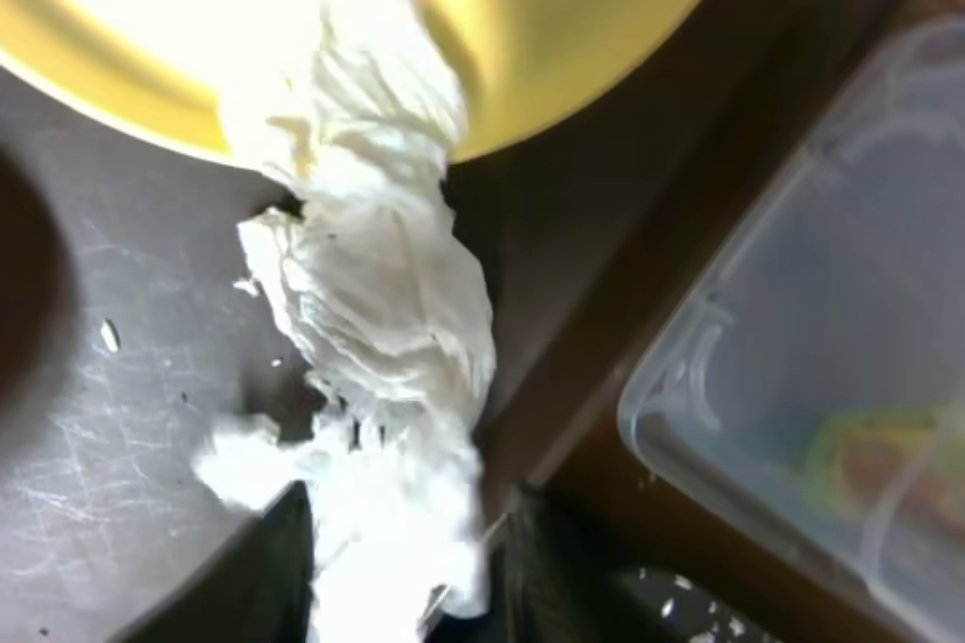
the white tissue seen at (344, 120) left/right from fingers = 0.5 inches left
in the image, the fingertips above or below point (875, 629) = Above
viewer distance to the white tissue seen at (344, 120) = 4.6 inches
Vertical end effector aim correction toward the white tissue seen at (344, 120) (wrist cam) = Up
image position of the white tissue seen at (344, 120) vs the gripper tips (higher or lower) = Higher
